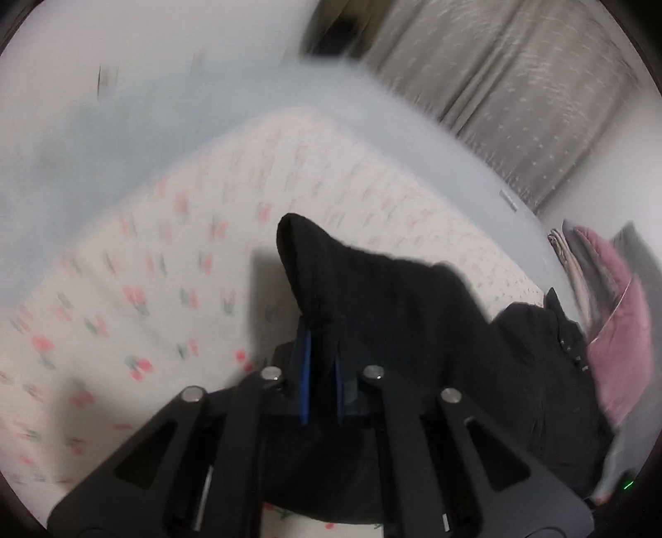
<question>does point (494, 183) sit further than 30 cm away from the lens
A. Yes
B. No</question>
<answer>A</answer>
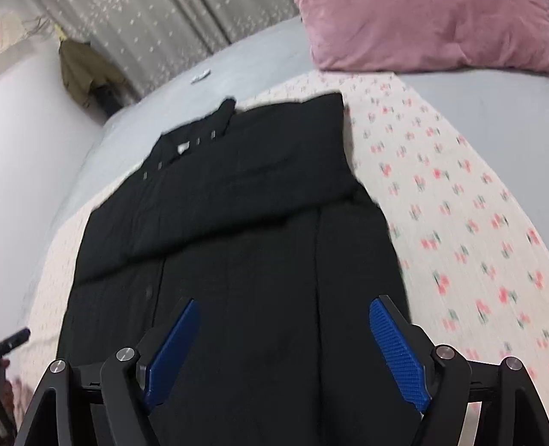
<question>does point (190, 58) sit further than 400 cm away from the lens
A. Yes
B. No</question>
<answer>B</answer>
